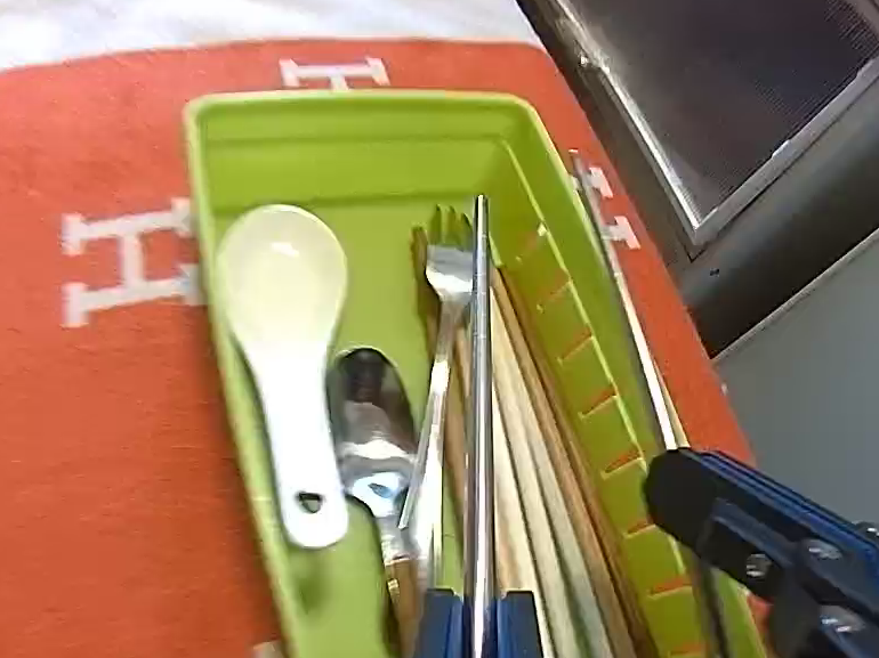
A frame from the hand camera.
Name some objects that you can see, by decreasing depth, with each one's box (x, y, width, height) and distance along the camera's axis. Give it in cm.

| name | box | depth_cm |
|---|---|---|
| metal fork | [398, 208, 77, 385] | 22.2 |
| white spoon | [213, 205, 135, 344] | 20.5 |
| metal spoon | [328, 348, 93, 308] | 19.4 |

